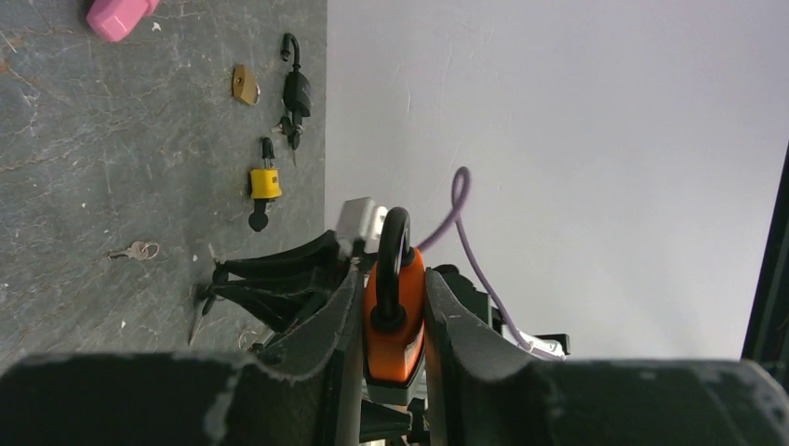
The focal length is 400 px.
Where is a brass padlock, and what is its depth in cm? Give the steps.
Position in the image: (245, 85)
Opposite edges: (246, 67), (246, 103)
Span in the image = 103 - 67 = 36 px
True span ~ 3.8 cm
Depth = focal length * true span / span in the image = 400 * 3.8 / 36 = 42.2 cm
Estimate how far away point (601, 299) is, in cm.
89.3
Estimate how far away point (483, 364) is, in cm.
6.4
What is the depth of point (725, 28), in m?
0.76
